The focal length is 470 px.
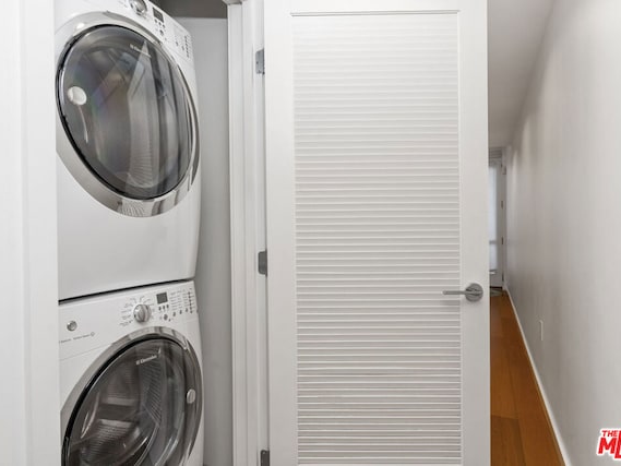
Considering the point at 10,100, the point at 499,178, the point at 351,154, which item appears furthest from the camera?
the point at 499,178

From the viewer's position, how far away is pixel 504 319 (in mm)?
5240

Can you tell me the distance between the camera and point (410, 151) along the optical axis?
1722 millimetres

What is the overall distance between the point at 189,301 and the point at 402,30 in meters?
1.22

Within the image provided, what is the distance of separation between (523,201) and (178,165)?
12.1 feet

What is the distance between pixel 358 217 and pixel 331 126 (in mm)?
350

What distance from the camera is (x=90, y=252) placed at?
115 centimetres

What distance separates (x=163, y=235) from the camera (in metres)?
1.43

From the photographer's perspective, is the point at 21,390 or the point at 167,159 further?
the point at 167,159

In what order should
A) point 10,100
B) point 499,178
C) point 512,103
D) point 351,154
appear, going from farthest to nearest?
point 499,178 > point 512,103 > point 351,154 > point 10,100

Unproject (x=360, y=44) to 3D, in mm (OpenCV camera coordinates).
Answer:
(182, -685, 1727)

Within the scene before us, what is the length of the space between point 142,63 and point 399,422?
149 centimetres

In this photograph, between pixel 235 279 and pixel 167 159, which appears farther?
pixel 235 279

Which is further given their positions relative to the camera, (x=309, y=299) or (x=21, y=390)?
(x=309, y=299)

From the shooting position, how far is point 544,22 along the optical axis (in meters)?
2.63

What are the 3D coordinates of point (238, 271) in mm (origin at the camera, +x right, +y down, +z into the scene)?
(-277, 147, 1816)

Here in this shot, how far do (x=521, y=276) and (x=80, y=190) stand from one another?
170 inches

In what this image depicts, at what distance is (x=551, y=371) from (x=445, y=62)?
6.04 feet

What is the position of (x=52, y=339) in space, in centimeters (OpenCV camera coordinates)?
(-50, 21, 91)

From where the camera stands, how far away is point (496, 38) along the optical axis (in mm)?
2775

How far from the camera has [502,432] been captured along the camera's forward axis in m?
2.45

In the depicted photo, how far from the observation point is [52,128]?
3.00 feet

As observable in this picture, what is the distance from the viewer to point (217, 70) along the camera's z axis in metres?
1.91
